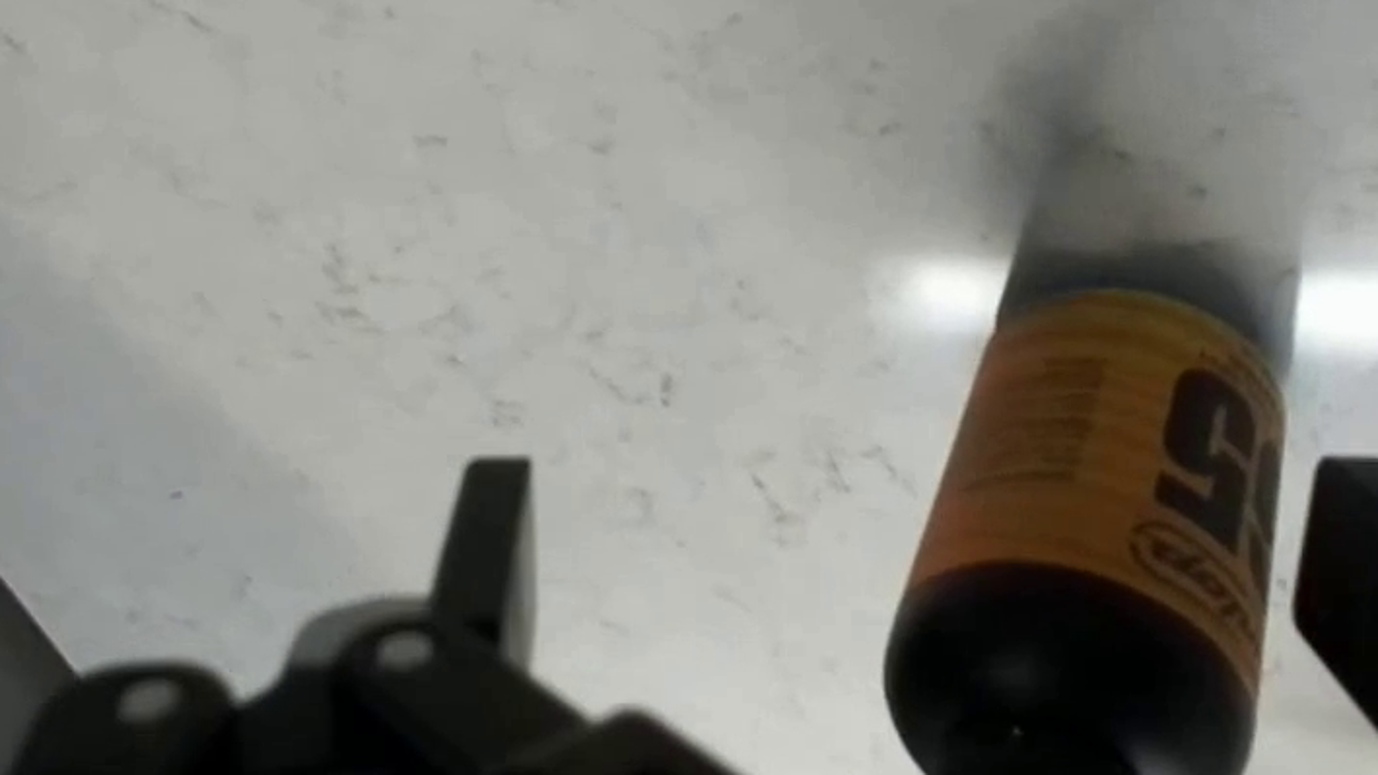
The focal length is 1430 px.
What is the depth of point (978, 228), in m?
0.236
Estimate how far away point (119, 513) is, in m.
0.417
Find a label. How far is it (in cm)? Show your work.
Pixel: (1112, 469)
Edge pixels: (965, 416), (1272, 514)
Apparent size = √((1272 − 965)² + (514 − 416)²) = 322 px
True size ≈ 4.6 cm
Depth = focal length × true size ÷ apparent size = 1430 × 4.6 ÷ 322 = 20.4 cm
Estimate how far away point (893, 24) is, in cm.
21.6
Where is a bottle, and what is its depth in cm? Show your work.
Pixel: (1077, 624)
Edge pixels: (930, 514), (1270, 549)
Apparent size = √((1270 − 930)² + (549 − 514)²) = 342 px
True size ≈ 4.7 cm
Depth = focal length × true size ÷ apparent size = 1430 × 4.7 ÷ 342 = 19.7 cm
